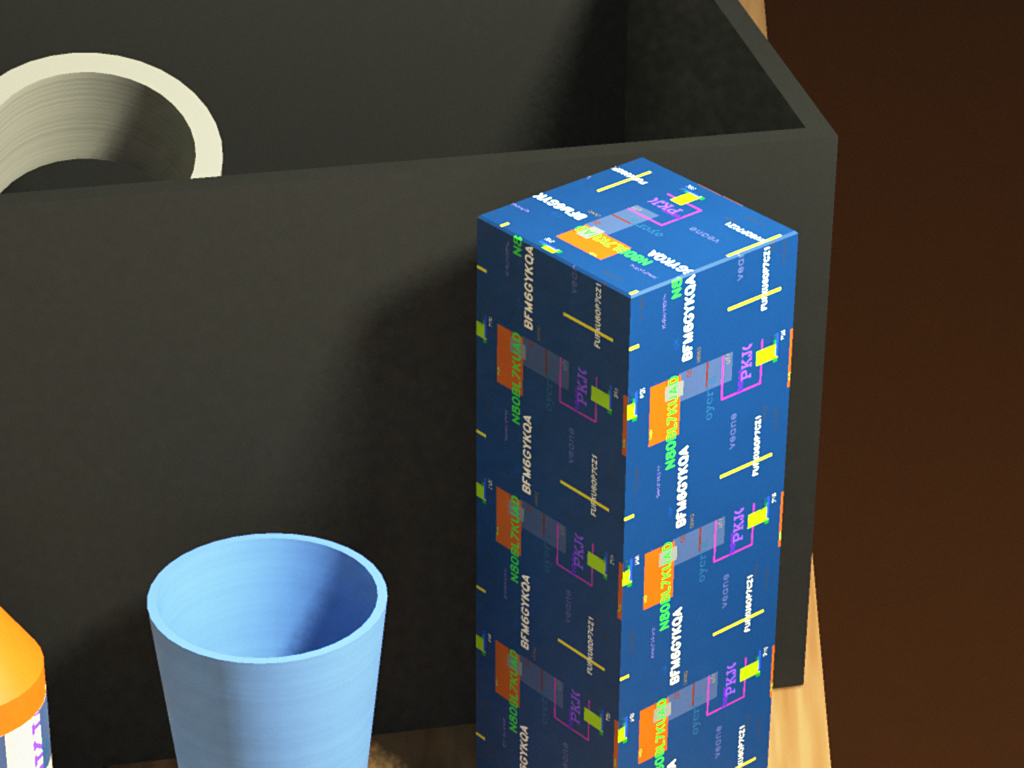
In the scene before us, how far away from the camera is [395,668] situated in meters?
1.095

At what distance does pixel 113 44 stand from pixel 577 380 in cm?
35.2

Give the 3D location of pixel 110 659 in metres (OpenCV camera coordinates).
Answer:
(-0.138, 0.095, 1.068)

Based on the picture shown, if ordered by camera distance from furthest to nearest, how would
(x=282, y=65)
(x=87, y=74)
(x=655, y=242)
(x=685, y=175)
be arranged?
(x=282, y=65) → (x=87, y=74) → (x=685, y=175) → (x=655, y=242)

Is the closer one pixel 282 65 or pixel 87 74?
pixel 87 74

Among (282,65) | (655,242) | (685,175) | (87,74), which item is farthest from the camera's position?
(282,65)

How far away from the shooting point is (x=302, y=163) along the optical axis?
127.2 centimetres

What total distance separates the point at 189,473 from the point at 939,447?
2.207 m

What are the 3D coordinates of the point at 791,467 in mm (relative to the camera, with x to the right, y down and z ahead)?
(98, 29, 1089)

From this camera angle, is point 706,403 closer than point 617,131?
Yes

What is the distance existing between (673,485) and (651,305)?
0.068 m

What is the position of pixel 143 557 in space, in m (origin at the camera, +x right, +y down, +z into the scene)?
(-0.125, 0.059, 1.052)

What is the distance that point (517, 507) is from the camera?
1.005 metres

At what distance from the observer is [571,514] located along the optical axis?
982mm

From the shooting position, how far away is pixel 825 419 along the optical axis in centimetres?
322.7

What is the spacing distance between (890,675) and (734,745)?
1.796 m

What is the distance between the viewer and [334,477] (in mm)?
1052

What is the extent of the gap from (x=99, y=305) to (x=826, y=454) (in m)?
2.210

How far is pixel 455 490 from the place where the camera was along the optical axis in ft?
3.494

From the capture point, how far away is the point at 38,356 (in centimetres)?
100.7

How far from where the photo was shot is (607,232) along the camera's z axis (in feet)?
3.154

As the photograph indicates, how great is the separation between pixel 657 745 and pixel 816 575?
1.962 meters
